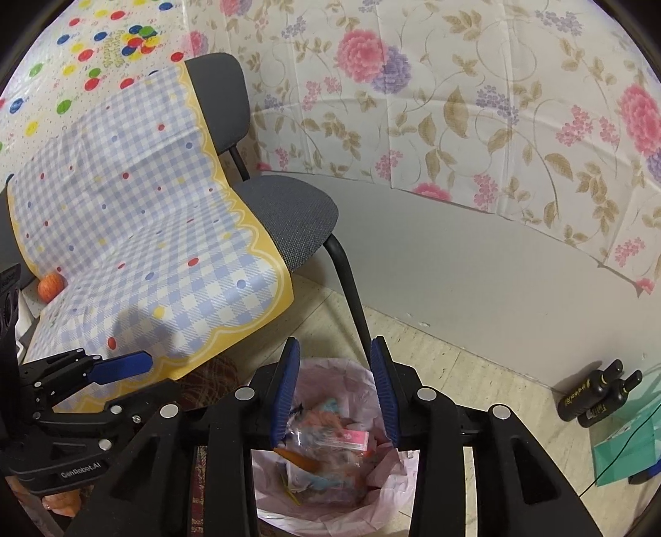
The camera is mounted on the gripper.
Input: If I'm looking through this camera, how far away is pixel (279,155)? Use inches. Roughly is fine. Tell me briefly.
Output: Around 25 inches.
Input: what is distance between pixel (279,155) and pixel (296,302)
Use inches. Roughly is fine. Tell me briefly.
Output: About 19 inches apart.
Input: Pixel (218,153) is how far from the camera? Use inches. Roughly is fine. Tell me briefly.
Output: 20 inches, roughly.
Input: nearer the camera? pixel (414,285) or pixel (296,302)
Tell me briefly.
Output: Pixel (414,285) is nearer.
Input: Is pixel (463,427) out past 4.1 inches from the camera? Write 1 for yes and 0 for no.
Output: 0
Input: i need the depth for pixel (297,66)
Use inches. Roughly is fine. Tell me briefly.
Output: Approximately 17 inches.
